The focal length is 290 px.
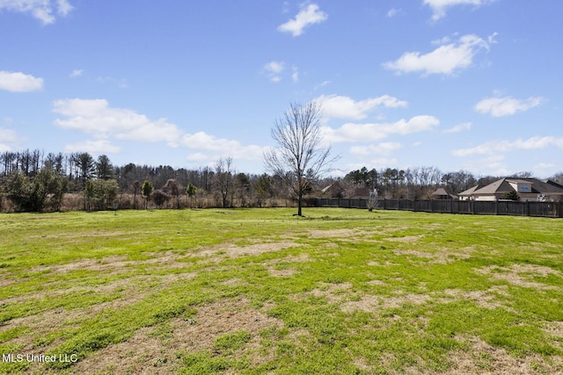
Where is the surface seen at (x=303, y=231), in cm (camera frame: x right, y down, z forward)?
(99, 194, 1281)

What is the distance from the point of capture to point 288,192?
3894 cm

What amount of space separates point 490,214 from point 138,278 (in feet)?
90.2

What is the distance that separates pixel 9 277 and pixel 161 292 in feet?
11.8

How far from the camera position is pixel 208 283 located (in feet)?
17.6

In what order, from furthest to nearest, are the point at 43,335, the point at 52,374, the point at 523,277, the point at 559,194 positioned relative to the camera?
the point at 559,194
the point at 523,277
the point at 43,335
the point at 52,374

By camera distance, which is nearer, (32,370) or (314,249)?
(32,370)

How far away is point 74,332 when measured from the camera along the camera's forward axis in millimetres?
3455

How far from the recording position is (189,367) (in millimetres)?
2814

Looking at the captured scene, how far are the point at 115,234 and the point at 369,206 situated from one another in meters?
24.5

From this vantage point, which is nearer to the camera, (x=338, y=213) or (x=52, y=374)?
(x=52, y=374)

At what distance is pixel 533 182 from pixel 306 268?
45.0 m

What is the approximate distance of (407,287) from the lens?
5246mm

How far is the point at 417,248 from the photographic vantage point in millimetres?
8695

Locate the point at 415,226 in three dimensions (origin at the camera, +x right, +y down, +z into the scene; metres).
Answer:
(6.67, 1.92, 14.43)

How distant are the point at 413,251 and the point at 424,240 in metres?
2.06

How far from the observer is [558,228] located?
13625 mm

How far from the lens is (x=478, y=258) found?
7.46 meters

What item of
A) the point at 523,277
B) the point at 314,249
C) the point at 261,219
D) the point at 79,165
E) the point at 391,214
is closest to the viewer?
the point at 523,277

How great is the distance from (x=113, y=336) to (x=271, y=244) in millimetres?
6102

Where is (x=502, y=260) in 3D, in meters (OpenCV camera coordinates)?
(5.56, 1.83, 7.29)

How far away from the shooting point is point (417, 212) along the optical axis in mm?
27938

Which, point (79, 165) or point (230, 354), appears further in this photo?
point (79, 165)
